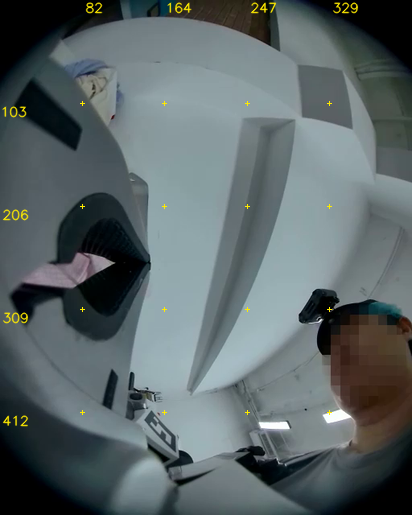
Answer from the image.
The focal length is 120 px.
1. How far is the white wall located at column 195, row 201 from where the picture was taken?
About 18.3 inches.
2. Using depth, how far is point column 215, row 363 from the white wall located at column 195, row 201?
About 55.6 inches.
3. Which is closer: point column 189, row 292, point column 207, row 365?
Point column 189, row 292.
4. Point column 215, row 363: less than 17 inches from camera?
No.
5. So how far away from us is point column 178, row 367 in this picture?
About 50.6 inches.
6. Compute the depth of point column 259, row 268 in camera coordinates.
About 20.1 inches.
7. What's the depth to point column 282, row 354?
About 69.7 inches.
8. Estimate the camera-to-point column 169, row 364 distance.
About 46.0 inches.
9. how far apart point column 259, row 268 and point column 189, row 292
About 16.0 inches.
